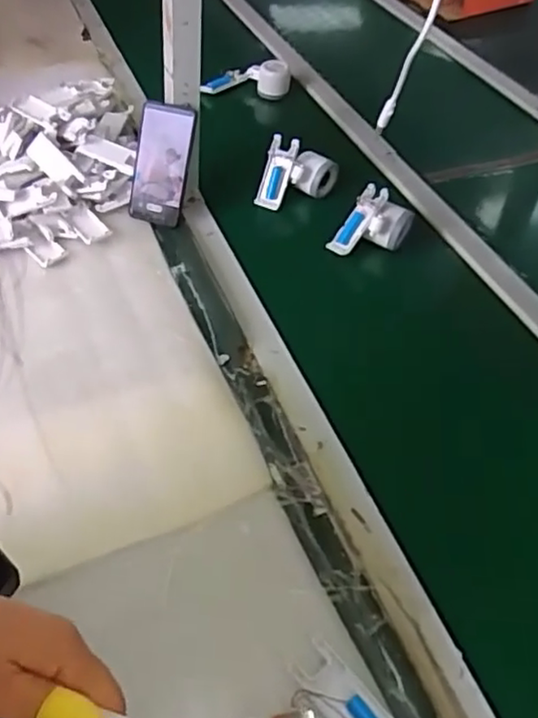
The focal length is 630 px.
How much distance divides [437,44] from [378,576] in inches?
42.35

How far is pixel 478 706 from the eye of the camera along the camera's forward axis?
0.56 m

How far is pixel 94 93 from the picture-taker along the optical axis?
1039 mm

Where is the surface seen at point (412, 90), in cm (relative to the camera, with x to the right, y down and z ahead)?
(30.0, -58.9, 138.1)

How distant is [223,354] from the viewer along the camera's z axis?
73.8cm

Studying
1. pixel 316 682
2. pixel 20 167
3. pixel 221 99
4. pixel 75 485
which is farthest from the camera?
pixel 221 99

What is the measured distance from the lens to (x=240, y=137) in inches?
45.11

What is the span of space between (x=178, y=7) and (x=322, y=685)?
73.0 cm

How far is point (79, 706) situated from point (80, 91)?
3.298ft

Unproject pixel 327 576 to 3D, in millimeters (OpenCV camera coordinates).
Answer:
(45, 190, 607)

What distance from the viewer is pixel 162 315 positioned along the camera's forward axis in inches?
30.28

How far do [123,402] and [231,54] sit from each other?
3.567 ft

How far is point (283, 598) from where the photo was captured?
58.0 cm

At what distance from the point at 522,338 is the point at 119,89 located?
784 millimetres

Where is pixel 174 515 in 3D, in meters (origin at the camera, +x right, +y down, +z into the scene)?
(-0.096, 0.145, 0.615)

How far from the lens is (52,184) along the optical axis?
82.8cm

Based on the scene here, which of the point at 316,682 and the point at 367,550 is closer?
the point at 316,682

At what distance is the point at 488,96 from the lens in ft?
4.21

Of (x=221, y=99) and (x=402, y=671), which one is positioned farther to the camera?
(x=221, y=99)

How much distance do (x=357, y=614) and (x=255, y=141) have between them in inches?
33.17

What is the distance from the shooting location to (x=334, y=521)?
0.64 m

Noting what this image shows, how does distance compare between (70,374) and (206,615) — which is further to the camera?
(70,374)

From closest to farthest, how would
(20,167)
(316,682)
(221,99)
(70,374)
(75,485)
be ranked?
(316,682)
(75,485)
(70,374)
(20,167)
(221,99)
